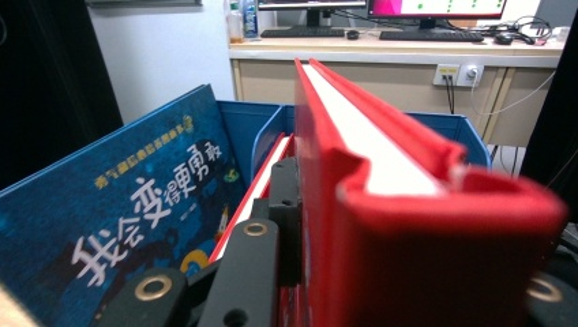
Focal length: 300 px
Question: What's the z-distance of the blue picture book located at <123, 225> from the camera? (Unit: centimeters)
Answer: 20.3 centimeters

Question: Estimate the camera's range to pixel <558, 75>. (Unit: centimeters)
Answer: 94.1 centimeters

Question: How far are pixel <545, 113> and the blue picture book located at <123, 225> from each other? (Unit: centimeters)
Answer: 130.4 centimeters

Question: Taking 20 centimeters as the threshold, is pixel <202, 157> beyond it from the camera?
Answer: yes

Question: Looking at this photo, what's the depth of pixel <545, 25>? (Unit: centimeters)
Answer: 126.1 centimeters

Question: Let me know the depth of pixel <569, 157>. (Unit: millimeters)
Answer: 1004 millimeters

